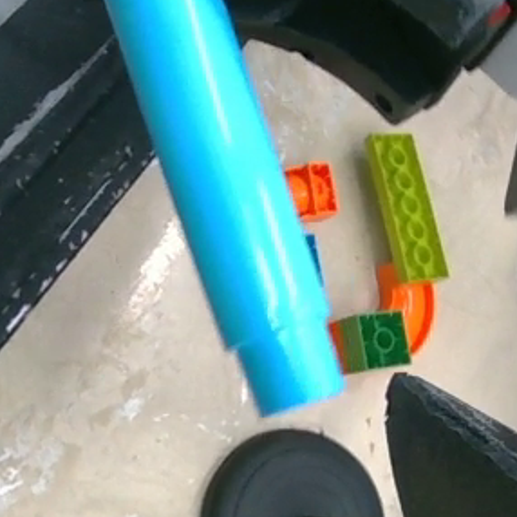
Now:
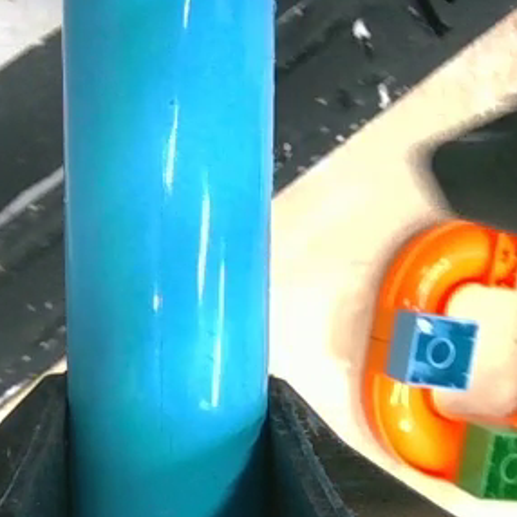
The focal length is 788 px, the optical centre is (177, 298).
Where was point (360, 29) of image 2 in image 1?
hidden
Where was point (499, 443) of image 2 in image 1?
[366, 322]
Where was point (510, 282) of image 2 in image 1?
[332, 208]
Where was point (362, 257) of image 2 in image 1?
hidden
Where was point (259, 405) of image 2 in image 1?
moved
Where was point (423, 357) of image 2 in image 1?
hidden
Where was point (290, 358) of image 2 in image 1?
[183, 311]
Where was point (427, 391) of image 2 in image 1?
hidden
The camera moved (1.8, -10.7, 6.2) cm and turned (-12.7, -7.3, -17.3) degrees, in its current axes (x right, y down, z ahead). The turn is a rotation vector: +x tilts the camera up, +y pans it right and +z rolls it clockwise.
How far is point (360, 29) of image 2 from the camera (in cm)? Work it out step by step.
In image 1: hidden, so can't triangulate
Estimated depth ≈ 35.2 cm
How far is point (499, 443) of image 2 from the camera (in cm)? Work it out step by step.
In image 1: (366, 322)
Lens distortion: small
Corrected for the turn = (366, 322) rotated by (12.7, 7.3, 17.3) degrees = (488, 220)
Disparity in y = 220 − 443 = -223 px
Pixels from centre = 220 − 298 = -78 px
Depth = (focal length × move down − pixels from centre × move ahead) ÷ disparity = (788 × (-10.7) − (-78) × 6.2) ÷ (-223) = (-8431.6 − (-483.6)) ÷ (-223) = -7948 ÷ (-223) = 35.6 cm
